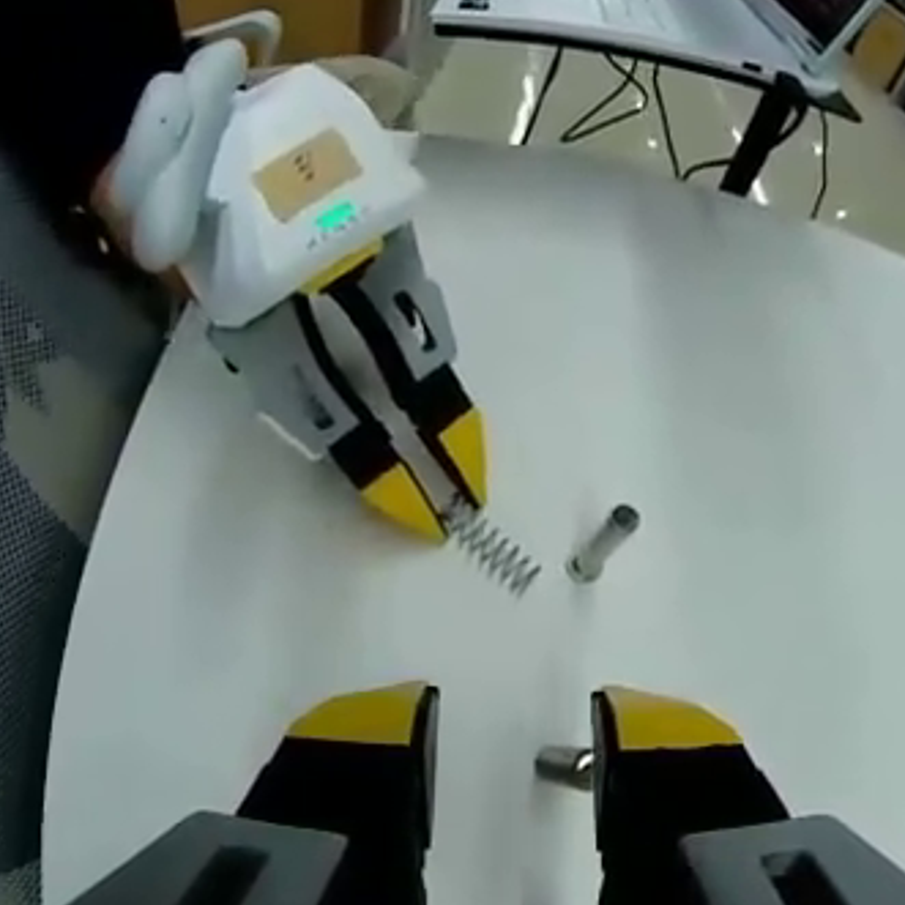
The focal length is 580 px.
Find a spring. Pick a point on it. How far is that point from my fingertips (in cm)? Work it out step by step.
Where the fingertips would meet: pixel (520, 705), depth ≈ 12.5 cm
Spring: pixel (496, 553), depth ≈ 25.8 cm
Ahead = object depth - fingertip depth = 25.8 - 12.5 = 13.3 cm
Right of the fingertips ≈ -0.7 cm
Down from the fingertips ≈ -1.1 cm
Total distance = sqrt(ahead^2 + right^2 + down^2) = sqrt(13.3^2 + (-0.7)^2 + (-1.1)^2) = 13.4 cm
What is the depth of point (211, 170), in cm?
11.6
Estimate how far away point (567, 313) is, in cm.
33.8
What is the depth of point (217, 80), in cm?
10.6
